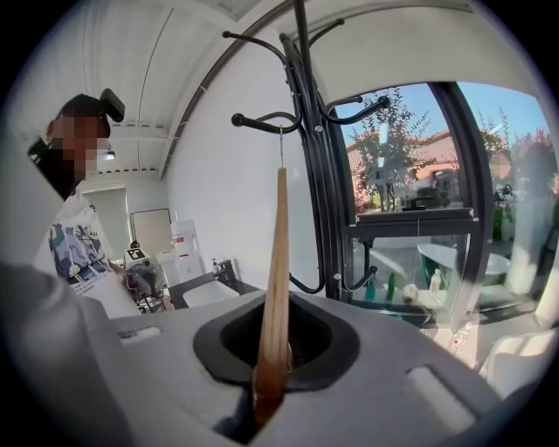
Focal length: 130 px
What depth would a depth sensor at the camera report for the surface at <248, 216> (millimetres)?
748 mm.
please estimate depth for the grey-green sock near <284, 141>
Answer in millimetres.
I don't see the grey-green sock anywhere in the frame.
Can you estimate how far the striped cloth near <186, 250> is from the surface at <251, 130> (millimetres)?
No striped cloth in view, so I can't say.
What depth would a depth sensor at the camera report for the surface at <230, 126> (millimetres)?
755 mm.
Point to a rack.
<262, 122>
